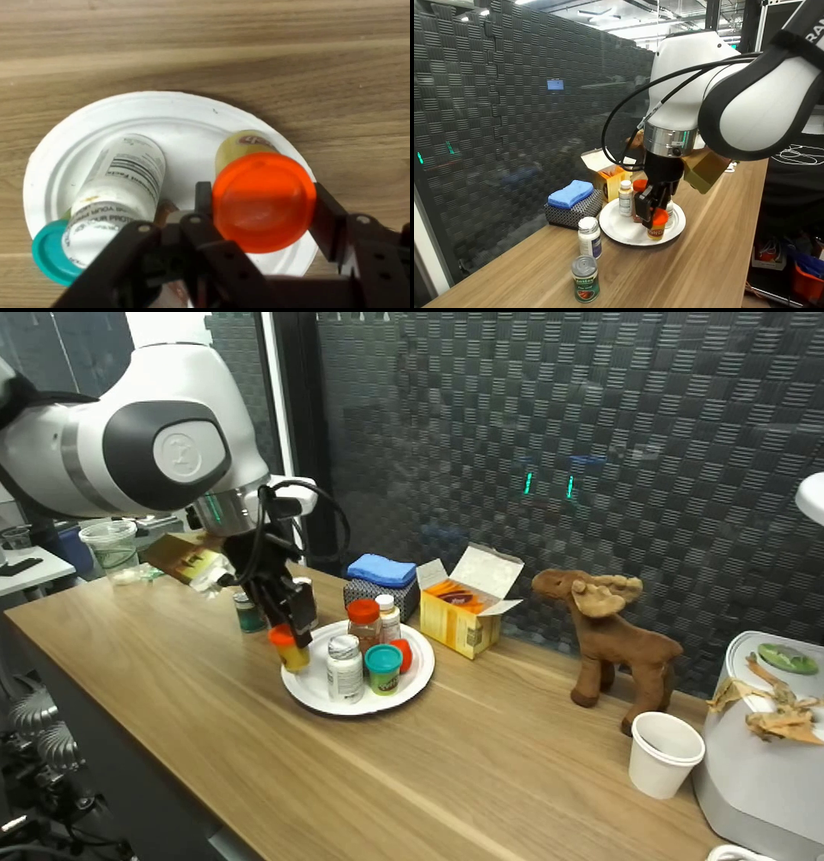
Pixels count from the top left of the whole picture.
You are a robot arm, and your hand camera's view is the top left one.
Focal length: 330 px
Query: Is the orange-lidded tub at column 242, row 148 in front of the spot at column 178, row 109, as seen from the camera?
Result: yep
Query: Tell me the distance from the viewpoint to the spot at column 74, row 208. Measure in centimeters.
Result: approximately 17.1 centimeters
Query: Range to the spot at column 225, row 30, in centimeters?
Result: approximately 19.8 centimeters
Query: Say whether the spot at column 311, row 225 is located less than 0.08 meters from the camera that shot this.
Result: nope
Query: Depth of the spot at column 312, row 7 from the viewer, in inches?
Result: approximately 7.5 inches
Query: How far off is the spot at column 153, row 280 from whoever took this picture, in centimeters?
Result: approximately 11.5 centimeters
